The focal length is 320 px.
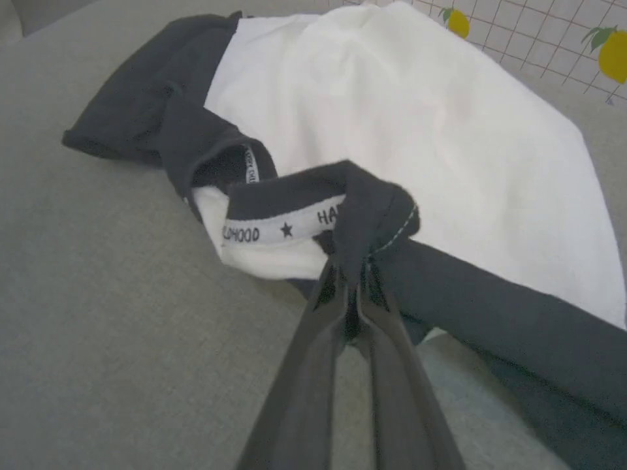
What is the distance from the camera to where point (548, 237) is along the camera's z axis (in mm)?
154

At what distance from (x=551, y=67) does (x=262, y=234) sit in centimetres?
83.7

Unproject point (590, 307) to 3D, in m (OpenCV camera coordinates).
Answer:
(0.135, 0.036, 0.145)

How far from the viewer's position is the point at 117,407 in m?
0.169

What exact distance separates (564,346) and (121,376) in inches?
8.63

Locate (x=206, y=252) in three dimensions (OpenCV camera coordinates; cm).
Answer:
(-6.3, 1.0, 20.0)

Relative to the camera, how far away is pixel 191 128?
196 millimetres

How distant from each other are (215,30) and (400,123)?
182 millimetres

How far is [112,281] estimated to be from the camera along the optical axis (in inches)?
7.82

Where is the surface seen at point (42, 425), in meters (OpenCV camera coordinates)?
(-0.139, 0.099, 0.171)

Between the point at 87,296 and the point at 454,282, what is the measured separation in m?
0.204

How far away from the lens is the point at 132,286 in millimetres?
195

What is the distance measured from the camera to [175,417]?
0.163 meters

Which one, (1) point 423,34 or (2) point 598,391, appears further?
(1) point 423,34

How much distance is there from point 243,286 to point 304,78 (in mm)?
151

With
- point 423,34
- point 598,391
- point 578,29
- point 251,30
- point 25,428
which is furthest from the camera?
point 578,29

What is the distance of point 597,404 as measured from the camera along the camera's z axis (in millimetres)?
133

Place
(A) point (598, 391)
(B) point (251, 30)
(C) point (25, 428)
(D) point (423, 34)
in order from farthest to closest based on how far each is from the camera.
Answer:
(B) point (251, 30) → (D) point (423, 34) → (C) point (25, 428) → (A) point (598, 391)

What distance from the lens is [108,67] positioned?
30.7 cm

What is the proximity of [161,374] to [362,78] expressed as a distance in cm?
21.8

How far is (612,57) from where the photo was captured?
56.9 cm

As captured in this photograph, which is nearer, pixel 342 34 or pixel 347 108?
pixel 347 108

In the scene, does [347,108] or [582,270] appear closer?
[582,270]
